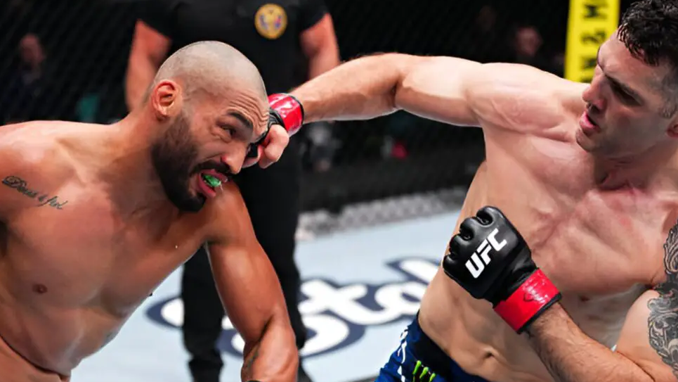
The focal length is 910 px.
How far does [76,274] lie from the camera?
158cm

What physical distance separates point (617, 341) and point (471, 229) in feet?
1.16

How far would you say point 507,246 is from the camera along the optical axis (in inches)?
63.1

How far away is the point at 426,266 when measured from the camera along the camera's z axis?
3928 mm

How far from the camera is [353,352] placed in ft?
10.3

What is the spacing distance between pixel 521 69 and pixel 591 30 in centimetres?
156

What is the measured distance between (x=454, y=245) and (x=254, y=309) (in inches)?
15.1

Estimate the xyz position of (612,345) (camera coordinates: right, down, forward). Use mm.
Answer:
(558, 315, 1857)

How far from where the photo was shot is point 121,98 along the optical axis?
4.20 m

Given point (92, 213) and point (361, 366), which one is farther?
point (361, 366)

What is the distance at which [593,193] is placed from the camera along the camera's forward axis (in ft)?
5.59

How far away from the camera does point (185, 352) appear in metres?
3.09

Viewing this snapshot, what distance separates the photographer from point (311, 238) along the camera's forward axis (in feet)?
13.9

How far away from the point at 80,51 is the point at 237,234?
8.84 feet

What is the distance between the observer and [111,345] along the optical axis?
123 inches

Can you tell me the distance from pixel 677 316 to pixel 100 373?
1952 millimetres

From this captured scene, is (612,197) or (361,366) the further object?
(361,366)

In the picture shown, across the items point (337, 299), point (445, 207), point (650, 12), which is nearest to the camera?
point (650, 12)

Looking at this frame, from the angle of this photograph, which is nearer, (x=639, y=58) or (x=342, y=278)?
(x=639, y=58)

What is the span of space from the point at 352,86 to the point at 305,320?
5.16 ft

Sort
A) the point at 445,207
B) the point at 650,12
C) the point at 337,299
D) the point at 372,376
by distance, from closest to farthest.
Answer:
1. the point at 650,12
2. the point at 372,376
3. the point at 337,299
4. the point at 445,207

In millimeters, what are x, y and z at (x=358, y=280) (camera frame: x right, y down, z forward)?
(81, 368, 3761)

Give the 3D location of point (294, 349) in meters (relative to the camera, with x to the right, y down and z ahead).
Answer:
(-0.08, 0.30, 1.71)
